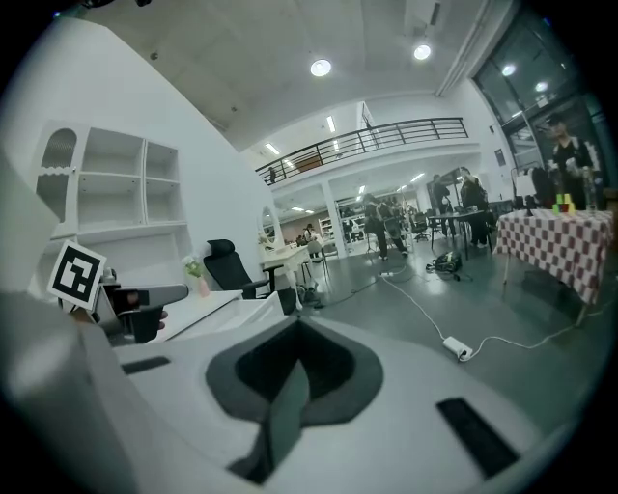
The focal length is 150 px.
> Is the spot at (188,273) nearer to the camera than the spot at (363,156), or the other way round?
the spot at (188,273)
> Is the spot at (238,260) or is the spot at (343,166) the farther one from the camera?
the spot at (343,166)
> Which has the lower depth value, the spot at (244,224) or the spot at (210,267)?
the spot at (210,267)
